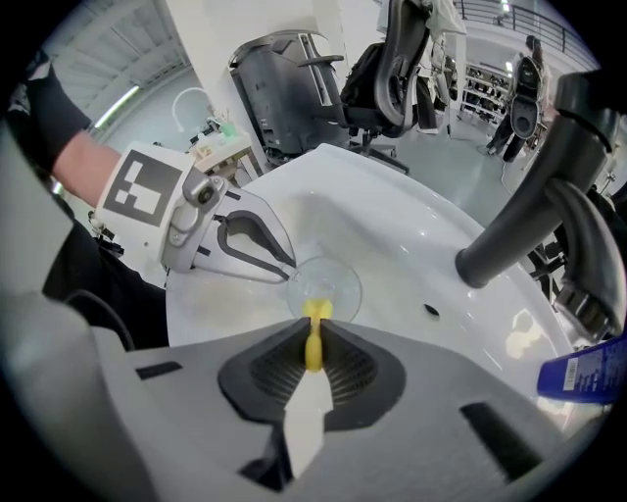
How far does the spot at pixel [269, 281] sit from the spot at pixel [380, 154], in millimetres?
About 1145 millimetres
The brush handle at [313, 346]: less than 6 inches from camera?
Yes
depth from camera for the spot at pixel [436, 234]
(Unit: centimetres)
About 14.5 centimetres
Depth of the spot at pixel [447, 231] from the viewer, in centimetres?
About 14.2 centimetres
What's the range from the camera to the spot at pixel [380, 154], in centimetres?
About 90.9 centimetres
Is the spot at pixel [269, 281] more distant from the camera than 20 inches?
No
